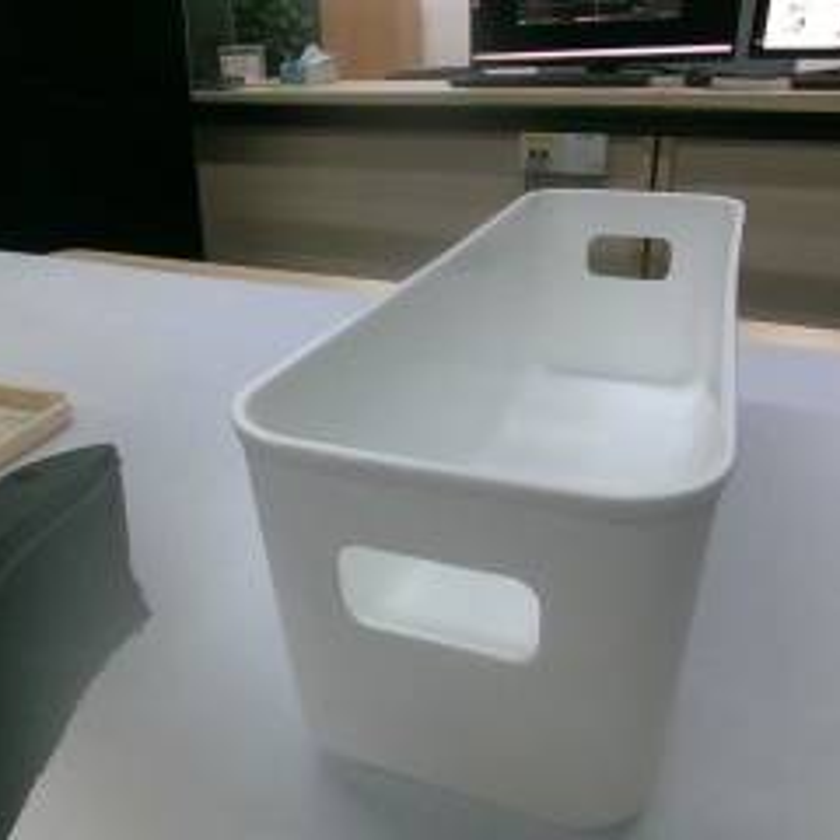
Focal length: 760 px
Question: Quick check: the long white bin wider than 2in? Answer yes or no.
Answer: yes

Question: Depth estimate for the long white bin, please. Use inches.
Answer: 13.5in

